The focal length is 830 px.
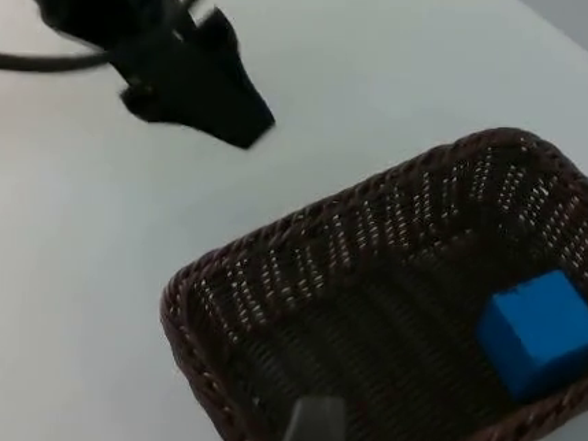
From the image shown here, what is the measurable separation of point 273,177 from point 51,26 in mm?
311

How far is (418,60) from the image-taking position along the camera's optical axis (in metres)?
0.733

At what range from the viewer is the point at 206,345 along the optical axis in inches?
19.31

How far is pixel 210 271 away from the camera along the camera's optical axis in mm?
505

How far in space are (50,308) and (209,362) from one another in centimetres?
15.1

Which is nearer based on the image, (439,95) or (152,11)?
(152,11)

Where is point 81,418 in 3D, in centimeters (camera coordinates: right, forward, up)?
(-13.1, 51.6, -12.2)

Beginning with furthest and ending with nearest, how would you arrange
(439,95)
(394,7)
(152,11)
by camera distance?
1. (394,7)
2. (439,95)
3. (152,11)

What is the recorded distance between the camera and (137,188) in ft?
2.070

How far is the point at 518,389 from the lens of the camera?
0.510 m

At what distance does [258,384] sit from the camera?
1.715 feet

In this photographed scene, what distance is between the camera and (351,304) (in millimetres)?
561

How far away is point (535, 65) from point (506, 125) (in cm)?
8.3

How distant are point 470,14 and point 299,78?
7.26 inches

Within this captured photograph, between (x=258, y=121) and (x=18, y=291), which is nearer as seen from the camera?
(x=258, y=121)

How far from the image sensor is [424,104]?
0.699 meters

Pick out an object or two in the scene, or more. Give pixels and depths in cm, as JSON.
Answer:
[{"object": "basket", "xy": [185, 314], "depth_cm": 48.5}, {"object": "block", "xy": [542, 334], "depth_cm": 48.8}]

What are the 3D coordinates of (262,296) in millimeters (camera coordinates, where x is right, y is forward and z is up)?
(-20, 540, -49)
